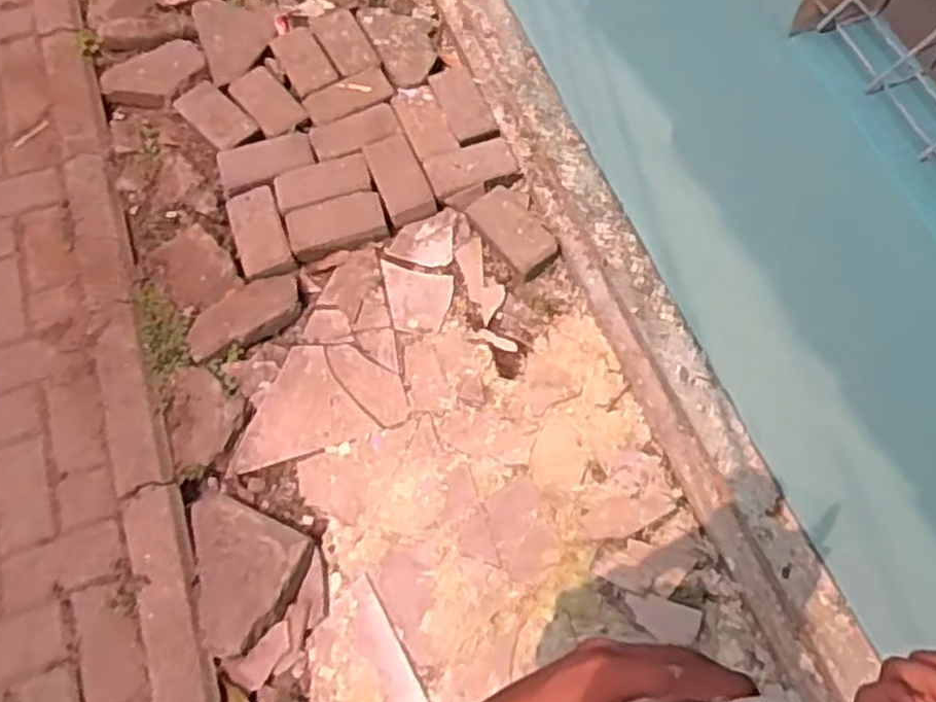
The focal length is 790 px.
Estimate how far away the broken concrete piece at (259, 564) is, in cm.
143.7
